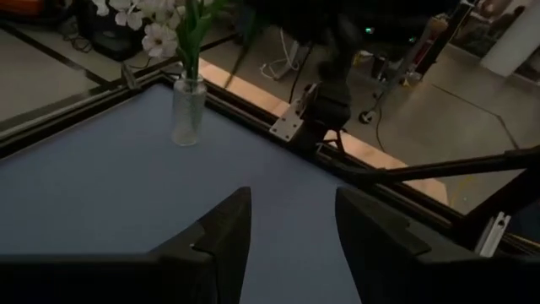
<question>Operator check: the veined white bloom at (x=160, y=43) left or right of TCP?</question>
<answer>Left</answer>
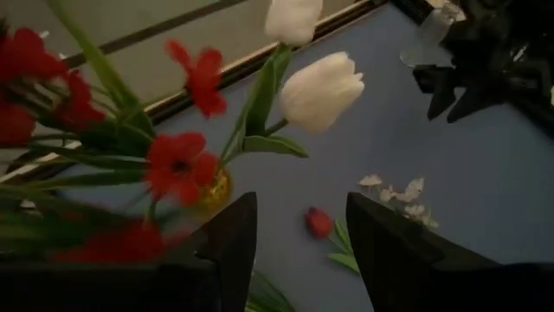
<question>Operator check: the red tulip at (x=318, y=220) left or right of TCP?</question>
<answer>Right</answer>
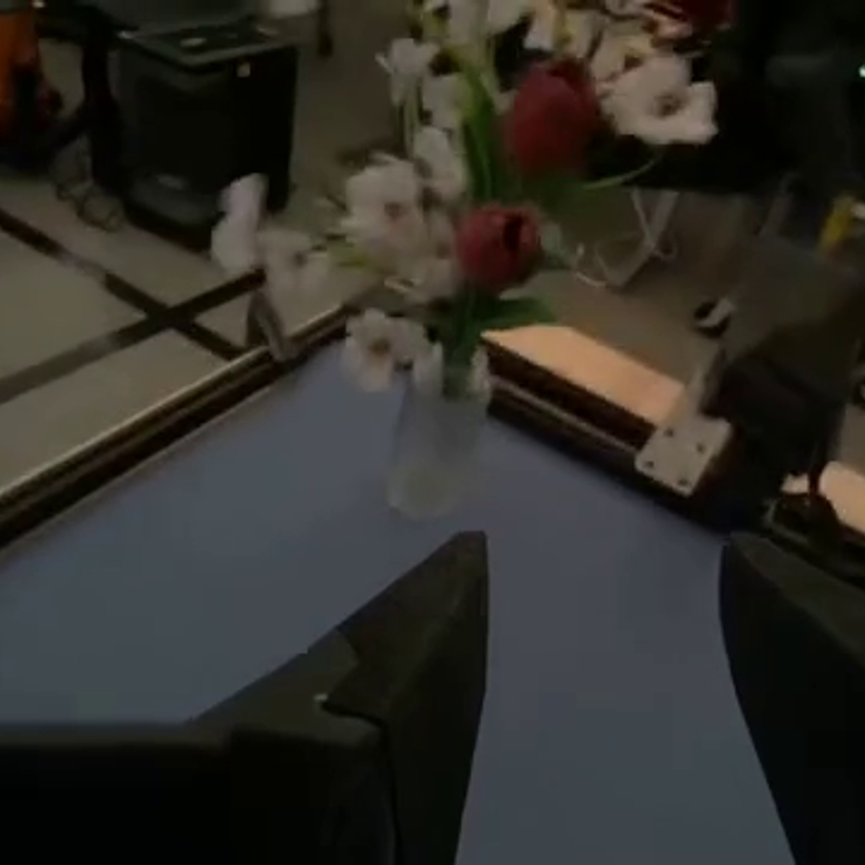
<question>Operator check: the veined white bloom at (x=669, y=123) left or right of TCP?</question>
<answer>Right</answer>
